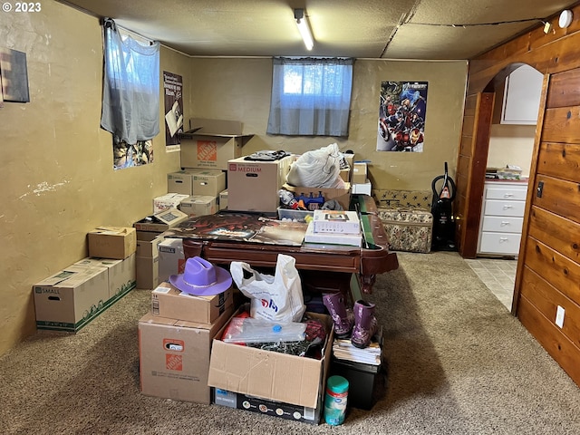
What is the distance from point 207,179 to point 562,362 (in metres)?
3.66

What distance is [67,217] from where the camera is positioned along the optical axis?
10.6 feet

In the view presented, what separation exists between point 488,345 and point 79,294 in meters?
2.83

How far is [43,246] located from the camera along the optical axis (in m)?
3.00

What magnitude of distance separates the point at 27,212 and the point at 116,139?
3.91 ft

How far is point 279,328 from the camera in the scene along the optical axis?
231cm

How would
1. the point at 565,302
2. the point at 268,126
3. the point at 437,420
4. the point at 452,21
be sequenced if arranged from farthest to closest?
the point at 268,126, the point at 452,21, the point at 565,302, the point at 437,420

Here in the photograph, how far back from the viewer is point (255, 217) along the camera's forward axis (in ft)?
10.2

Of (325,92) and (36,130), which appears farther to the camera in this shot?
(325,92)

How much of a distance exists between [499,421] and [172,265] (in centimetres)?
257

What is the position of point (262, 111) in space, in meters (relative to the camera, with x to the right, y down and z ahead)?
(-0.35, -1.35, 5.64)

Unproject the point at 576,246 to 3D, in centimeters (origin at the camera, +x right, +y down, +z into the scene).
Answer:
(175, 17, 271)

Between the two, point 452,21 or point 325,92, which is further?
point 325,92

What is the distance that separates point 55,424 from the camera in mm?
2117

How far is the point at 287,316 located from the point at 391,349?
3.24 ft

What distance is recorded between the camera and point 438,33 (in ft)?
12.7

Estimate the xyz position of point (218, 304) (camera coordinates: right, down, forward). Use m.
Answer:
(-0.38, 0.46, 2.36)

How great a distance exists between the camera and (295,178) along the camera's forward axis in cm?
354

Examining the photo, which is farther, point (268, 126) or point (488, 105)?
point (268, 126)

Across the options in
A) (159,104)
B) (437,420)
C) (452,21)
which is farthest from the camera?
(159,104)

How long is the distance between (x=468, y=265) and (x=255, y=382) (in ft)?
11.3

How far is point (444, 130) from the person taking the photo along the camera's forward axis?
5465mm

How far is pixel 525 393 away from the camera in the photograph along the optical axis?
8.22 feet
